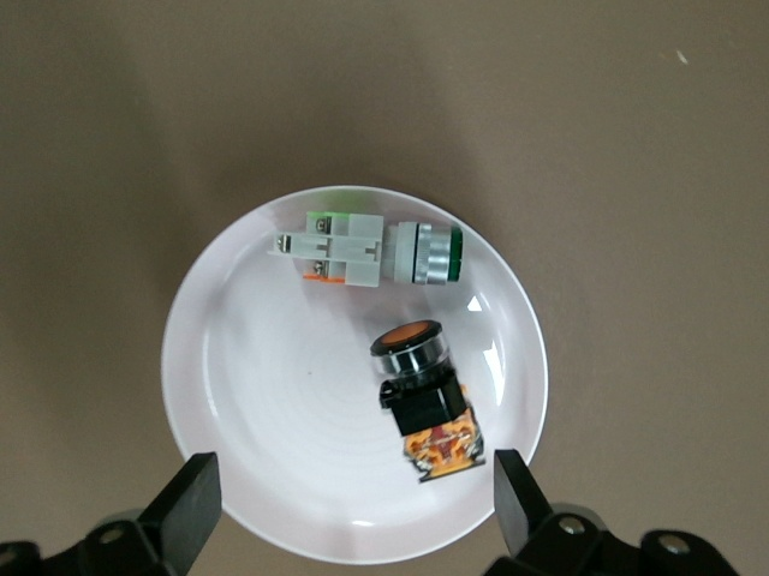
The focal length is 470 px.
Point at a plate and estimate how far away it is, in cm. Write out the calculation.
Pixel: (270, 381)
Edges: (244, 524), (463, 222)
Size in the image = sqrt((463 - 244)^2 + (524 - 222)^2) = 373 px
True size ≈ 18.4 cm
Distance from the camera = focal length * true size / size in the image = 470 * 18.4 / 373 = 23.2 cm
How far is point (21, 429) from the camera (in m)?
0.26
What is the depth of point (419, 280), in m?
0.20
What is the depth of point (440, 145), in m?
0.22
